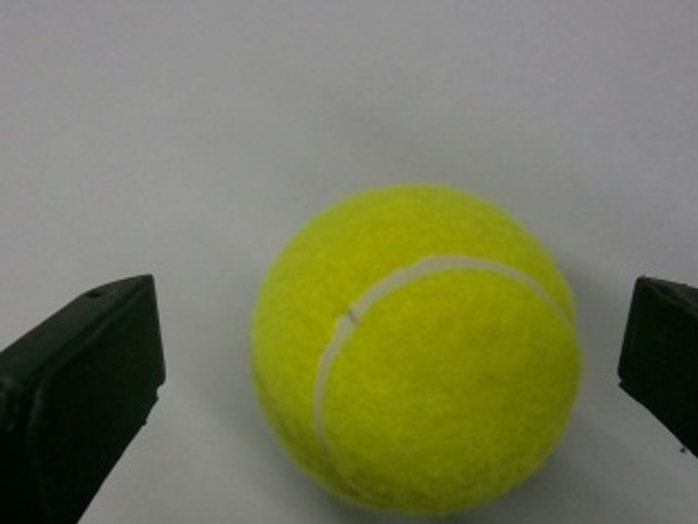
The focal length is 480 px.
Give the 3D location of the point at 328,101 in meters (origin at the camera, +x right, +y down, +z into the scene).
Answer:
(-0.007, -0.057, 0.169)

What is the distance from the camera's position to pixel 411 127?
0.532 ft

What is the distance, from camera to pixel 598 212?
0.146 meters

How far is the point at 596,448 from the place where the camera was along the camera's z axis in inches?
4.86

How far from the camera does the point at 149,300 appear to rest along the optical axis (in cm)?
8.4

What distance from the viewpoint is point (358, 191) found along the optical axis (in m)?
0.155

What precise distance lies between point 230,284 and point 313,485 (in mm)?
63

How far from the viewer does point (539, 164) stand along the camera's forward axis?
153 millimetres

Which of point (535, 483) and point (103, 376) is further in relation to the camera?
point (535, 483)

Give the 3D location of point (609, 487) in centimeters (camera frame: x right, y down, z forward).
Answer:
(6.7, 5.8, 12.0)

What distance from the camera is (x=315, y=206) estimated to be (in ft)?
0.508

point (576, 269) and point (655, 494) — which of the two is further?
point (576, 269)

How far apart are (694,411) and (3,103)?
0.761 feet

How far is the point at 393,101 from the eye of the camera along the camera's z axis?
0.546ft

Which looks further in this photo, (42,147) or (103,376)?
(42,147)

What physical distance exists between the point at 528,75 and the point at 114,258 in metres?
0.154
